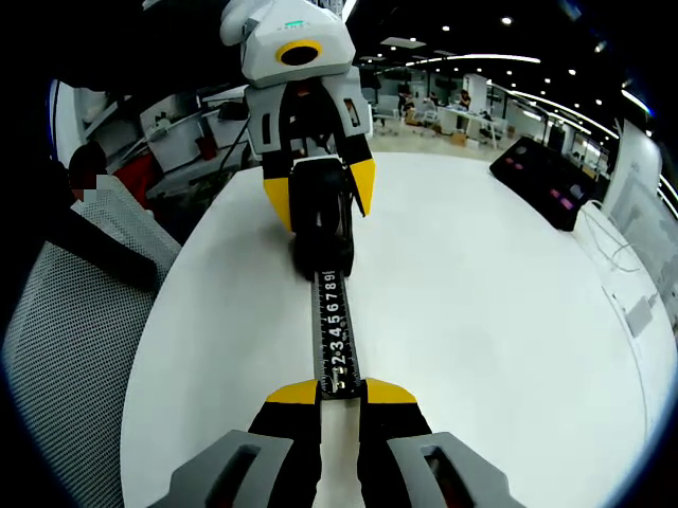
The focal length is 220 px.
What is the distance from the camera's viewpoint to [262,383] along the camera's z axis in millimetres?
130

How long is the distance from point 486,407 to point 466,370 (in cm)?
3.2

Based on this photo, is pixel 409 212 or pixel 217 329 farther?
pixel 409 212

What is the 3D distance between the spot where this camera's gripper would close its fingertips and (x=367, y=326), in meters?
0.04

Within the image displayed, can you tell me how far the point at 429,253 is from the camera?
0.20 metres

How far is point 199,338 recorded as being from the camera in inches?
6.13

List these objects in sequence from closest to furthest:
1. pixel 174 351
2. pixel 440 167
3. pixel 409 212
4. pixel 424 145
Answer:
pixel 174 351 → pixel 409 212 → pixel 440 167 → pixel 424 145

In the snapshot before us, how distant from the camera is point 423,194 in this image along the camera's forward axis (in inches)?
11.23

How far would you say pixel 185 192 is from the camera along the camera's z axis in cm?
132.1

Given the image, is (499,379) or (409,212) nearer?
(499,379)

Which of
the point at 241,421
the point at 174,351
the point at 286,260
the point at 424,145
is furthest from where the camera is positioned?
the point at 424,145

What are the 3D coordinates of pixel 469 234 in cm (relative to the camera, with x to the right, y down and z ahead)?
(14.5, -4.0, 22.0)

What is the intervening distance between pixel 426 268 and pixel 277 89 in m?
0.20

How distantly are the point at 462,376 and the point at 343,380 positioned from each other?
7.9 cm

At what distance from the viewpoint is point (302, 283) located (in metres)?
0.19

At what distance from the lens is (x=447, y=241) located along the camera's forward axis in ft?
0.70

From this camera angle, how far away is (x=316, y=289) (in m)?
0.17

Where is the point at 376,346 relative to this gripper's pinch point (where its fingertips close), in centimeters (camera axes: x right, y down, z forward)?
(2.0, -1.0, 1.9)

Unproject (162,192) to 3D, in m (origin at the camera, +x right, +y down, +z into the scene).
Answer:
(-0.995, -0.438, 0.904)

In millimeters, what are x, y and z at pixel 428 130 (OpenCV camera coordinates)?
(1684, -2689, 3469)

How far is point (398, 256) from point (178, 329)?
0.711ft

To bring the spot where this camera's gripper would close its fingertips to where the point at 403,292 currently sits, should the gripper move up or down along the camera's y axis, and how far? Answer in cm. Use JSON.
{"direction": "up", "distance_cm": 4.4}

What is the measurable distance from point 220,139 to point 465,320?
129.9 centimetres

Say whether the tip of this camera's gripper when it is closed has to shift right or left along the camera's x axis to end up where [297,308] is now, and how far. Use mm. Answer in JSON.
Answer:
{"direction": "left", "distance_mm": 39}

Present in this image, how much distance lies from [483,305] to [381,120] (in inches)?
182.32

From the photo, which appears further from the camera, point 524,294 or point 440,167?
point 440,167

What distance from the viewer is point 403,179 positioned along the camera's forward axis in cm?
32.4
